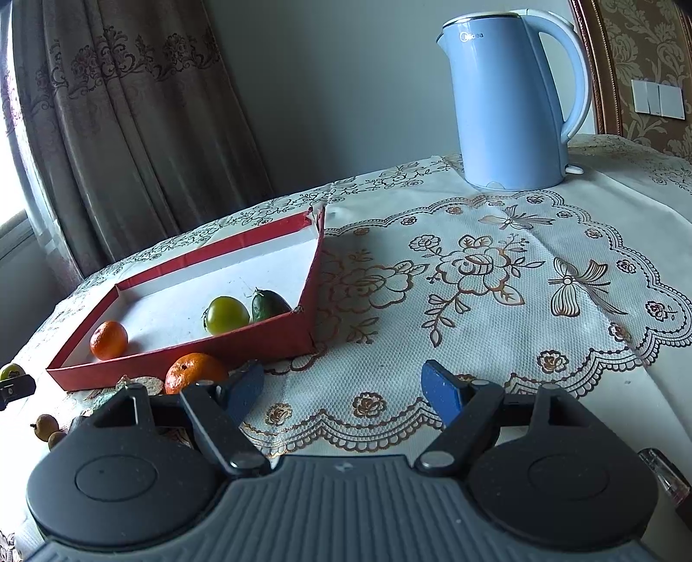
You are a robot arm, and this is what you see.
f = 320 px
depth gap point [577, 146] vs point [422, 247]: 14.6 cm
depth gap point [202, 129] vs the blue kettle @ [515, 100]: 74.7 cm
depth gap point [280, 215] vs point [614, 240]: 29.4 cm
